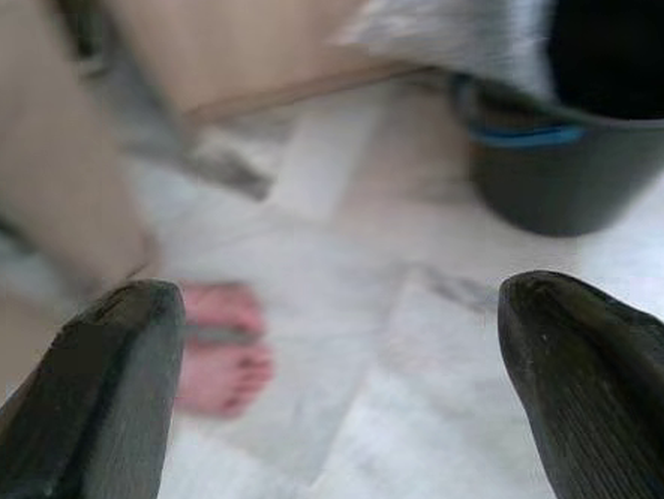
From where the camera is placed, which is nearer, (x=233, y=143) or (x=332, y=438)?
(x=332, y=438)

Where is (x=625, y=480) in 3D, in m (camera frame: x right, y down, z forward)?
(0.032, 0.025, 0.068)

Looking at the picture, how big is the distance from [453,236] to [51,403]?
80.6 centimetres

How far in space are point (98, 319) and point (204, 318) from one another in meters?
0.716

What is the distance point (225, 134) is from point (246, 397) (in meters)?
0.413

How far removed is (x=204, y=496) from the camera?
689 millimetres

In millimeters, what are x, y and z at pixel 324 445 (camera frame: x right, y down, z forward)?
(-10, 229, 708)

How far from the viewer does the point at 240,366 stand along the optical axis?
74.9 centimetres

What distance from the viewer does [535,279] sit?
0.096 meters

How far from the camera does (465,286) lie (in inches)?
31.78

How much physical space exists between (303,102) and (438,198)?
0.837ft

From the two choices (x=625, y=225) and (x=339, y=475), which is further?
(x=625, y=225)

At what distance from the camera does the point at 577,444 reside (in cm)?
7.9

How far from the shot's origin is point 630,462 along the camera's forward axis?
67mm

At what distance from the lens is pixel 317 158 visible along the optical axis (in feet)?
2.956

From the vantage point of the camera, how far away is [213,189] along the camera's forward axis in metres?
0.894

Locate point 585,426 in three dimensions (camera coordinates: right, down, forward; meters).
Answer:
(0.031, 0.022, 0.076)

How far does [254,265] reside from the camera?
0.836 meters

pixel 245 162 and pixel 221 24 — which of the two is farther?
pixel 245 162

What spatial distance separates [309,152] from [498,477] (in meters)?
0.507

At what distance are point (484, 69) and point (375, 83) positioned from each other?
34.7cm
